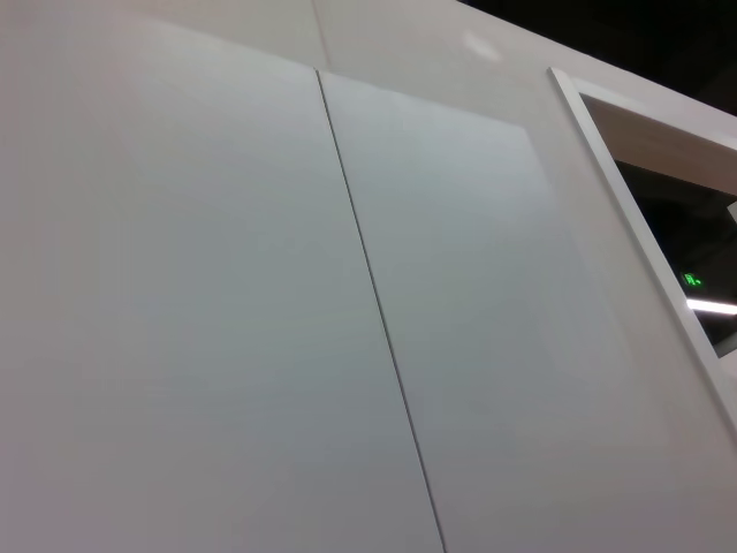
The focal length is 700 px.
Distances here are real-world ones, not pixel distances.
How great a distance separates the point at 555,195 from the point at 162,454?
0.820 metres

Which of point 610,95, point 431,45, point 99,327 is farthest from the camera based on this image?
point 610,95

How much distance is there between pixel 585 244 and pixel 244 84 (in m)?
0.595

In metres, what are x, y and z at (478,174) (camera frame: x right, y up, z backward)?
(0.153, 0.155, -1.045)

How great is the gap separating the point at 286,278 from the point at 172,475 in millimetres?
237

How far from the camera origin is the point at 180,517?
20.63 inches

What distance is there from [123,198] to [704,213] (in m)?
4.456

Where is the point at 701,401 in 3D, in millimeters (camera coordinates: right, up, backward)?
(489, -185, -1058)

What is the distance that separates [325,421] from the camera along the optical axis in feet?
2.106

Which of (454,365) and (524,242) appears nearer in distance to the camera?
(454,365)

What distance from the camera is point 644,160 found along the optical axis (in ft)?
5.745

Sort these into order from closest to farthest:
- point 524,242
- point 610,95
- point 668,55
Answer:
point 524,242 < point 610,95 < point 668,55

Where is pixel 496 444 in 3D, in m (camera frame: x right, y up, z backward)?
(0.130, -0.179, -0.754)

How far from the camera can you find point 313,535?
57.6 centimetres

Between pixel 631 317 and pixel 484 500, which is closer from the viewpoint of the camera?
pixel 484 500

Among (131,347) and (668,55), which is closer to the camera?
(131,347)

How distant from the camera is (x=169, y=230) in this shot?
661 mm

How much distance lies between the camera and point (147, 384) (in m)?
0.566

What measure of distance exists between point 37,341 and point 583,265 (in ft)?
2.594

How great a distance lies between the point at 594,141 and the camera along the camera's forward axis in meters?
1.369

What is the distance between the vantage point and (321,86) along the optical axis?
940mm

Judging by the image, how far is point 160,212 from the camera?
66.7 centimetres

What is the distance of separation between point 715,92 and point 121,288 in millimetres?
3734
